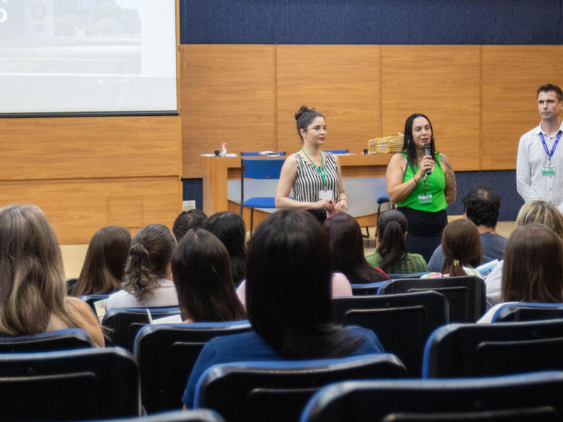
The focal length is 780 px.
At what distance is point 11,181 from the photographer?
24.3ft

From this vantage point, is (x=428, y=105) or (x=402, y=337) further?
(x=428, y=105)

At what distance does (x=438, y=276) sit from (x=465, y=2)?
6903mm

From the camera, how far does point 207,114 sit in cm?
871

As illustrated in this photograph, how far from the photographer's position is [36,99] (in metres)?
7.36

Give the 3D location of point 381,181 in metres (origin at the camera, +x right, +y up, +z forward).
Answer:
(0.97, 0.29, 7.53)

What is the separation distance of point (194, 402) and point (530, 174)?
420 cm

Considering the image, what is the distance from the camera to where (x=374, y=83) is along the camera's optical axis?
903 cm

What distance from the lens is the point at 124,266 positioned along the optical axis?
328 centimetres

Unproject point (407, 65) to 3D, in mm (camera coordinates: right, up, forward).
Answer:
(1483, 1712, 9105)

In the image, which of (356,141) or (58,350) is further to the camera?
(356,141)

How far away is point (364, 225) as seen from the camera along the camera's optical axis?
7.69 metres

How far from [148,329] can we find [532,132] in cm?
386

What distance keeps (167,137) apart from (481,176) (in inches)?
157

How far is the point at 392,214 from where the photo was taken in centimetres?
381

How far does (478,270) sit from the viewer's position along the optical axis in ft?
10.9

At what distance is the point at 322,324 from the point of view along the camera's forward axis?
5.21ft

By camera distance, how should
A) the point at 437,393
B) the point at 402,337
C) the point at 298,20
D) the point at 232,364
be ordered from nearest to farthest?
the point at 437,393
the point at 232,364
the point at 402,337
the point at 298,20

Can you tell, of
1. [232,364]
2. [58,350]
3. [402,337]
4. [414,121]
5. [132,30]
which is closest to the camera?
[232,364]

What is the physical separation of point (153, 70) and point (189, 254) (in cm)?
572

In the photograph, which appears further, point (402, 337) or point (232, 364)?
point (402, 337)

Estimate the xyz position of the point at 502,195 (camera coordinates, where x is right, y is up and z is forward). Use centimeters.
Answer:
(271, 20, 956)

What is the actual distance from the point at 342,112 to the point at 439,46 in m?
1.43
